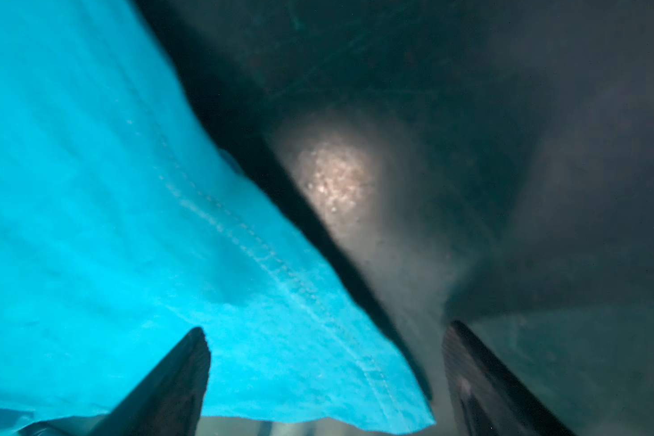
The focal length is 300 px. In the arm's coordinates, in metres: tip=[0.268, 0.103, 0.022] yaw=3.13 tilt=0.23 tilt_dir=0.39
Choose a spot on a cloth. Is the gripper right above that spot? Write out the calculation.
Cloth: at (81, 234)
Where the gripper would land: (320, 323)
Offset right in the picture ≈ -0.086 m
Offset up in the picture ≈ 0.020 m
Picture right, in the arm's axes = (cos(yaw), sin(yaw)) = (cos(3.13), sin(3.13)) = (-1.000, 0.012)
Picture up, in the arm's axes = (-sin(yaw), cos(yaw)) = (-0.012, -1.000)
Move = offset right × picture right + offset up × picture up = -0.086 × (-1.000, 0.012) + 0.020 × (-0.012, -1.000) = (0.086, -0.021) m
New position = tip + move = (0.268, 0.103) + (0.086, -0.021) = (0.354, 0.082) m
Length of the move = √(0.086² + (-0.021)²) = 0.089 m
Lined up (within 0.02 m)? 0.089 ≥ 0.02, so no
